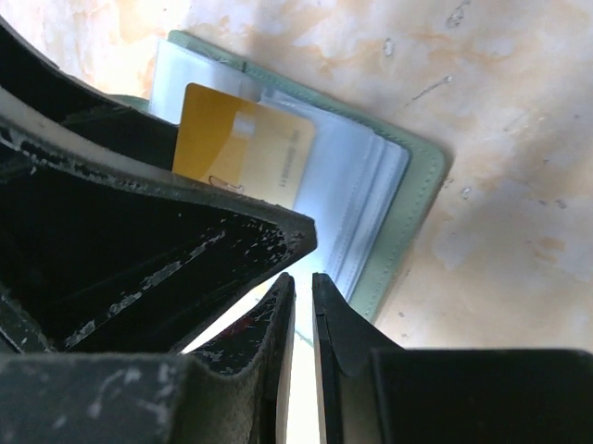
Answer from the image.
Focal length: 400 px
Query: Could you tell me how far apart pixel (262, 318) and pixel (343, 193) really are? (Unit: meters) A rough figure will do. Tell me briefly.
Result: Roughly 0.07 m in a straight line.
Query: Could you tell me how far apart pixel (246, 76) and pixel (384, 163) really are? (Unit: meters) A rough figure will do. Tell me briefly.
Result: Roughly 0.08 m in a straight line.
Query: Could you tell me how far apart pixel (94, 20) and pixel (318, 113) really are? (Unit: meters) A rough figure will do. Tell me briefly.
Result: Roughly 0.19 m in a straight line.
Query: How far does pixel (246, 76) lie from the point of view of this shot? (Unit: meters) A rough figure will do. Answer in a sentence.
Result: I'd say 0.18 m.
